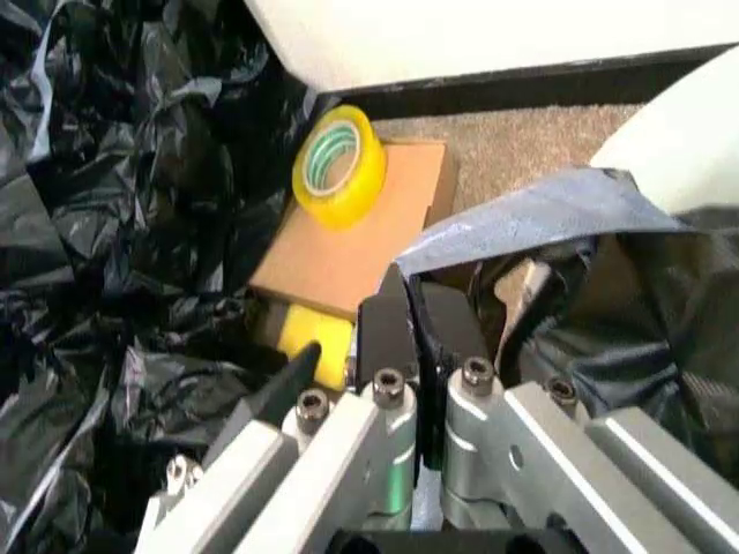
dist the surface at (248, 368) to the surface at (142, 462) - 11.2 centimeters.
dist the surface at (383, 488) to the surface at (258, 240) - 48.5 centimeters.
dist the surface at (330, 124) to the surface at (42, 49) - 32.9 centimeters.
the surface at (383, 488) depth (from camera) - 8.3 centimeters.
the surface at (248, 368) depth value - 39.8 centimeters.
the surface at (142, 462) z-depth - 33.8 centimeters.
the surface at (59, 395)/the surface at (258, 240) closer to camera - The surface at (59, 395).
